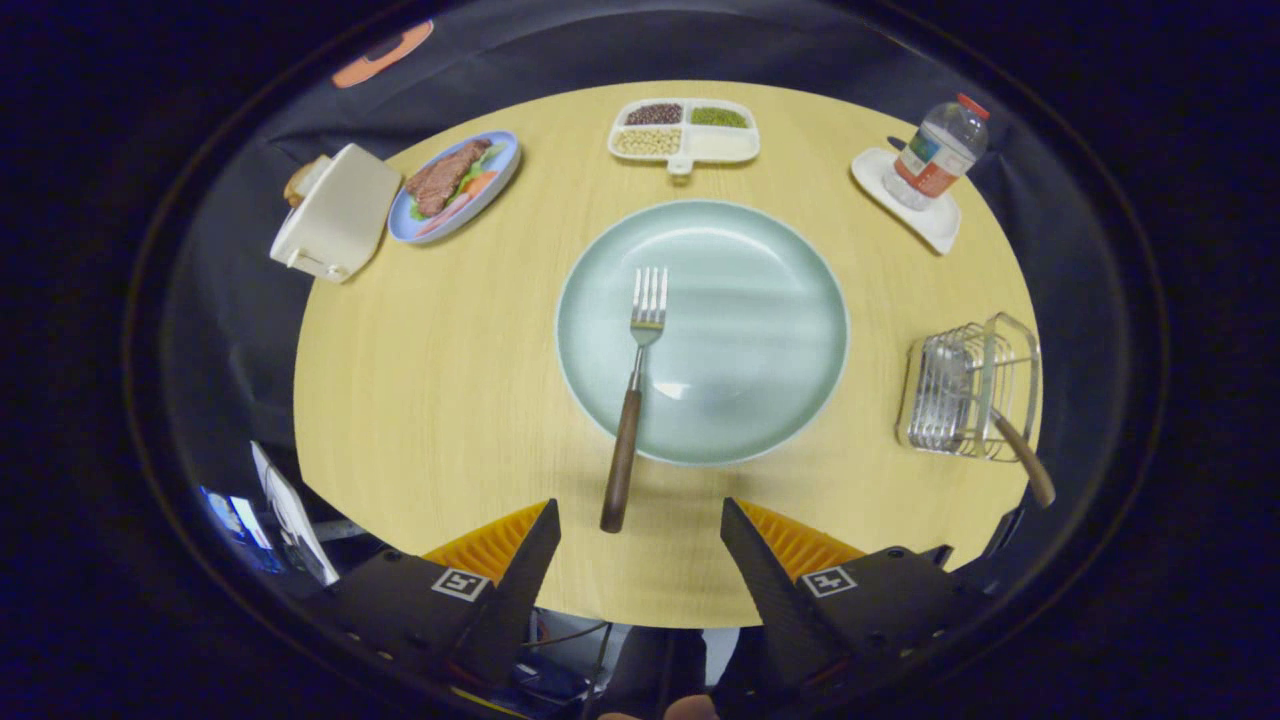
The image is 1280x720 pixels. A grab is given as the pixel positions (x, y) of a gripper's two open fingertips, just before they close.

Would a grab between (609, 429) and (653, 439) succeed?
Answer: Yes

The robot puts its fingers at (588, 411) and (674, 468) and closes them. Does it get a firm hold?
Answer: Yes

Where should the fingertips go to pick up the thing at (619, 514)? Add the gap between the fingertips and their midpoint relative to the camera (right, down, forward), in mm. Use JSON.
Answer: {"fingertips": [[587, 447], [670, 458]], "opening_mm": 56, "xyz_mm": [-14, 66, 204]}

